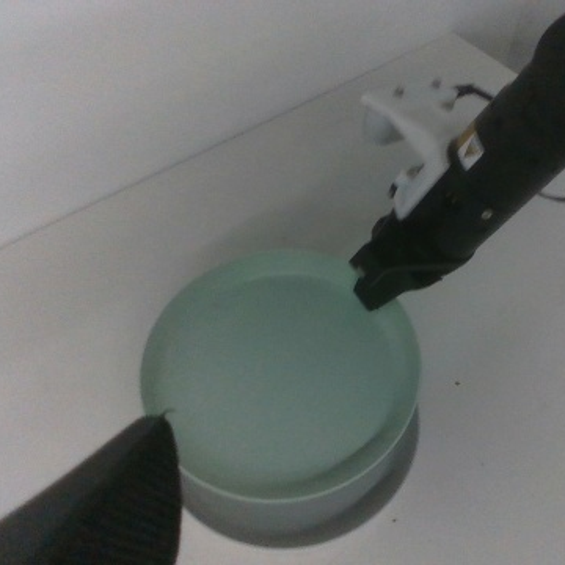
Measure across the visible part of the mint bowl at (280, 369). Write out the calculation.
Physical size ≈ 20.0 cm
Edge pixels: (232, 262), (342, 514)
Size in the image = √((342 − 232)² + (514 − 262)²) = 275 px
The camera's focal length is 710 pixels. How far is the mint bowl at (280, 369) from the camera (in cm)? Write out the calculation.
Distance = focal length × physical size ÷ size in the image = 710 × 20.0 ÷ 275 = 51.6 cm
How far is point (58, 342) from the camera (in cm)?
56.4
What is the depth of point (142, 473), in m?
0.101
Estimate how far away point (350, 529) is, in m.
0.477
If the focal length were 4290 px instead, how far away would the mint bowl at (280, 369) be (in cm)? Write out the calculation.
Distance = focal length × physical size ÷ size in the image = 4290 × 20.0 ÷ 275 = 312.0 cm
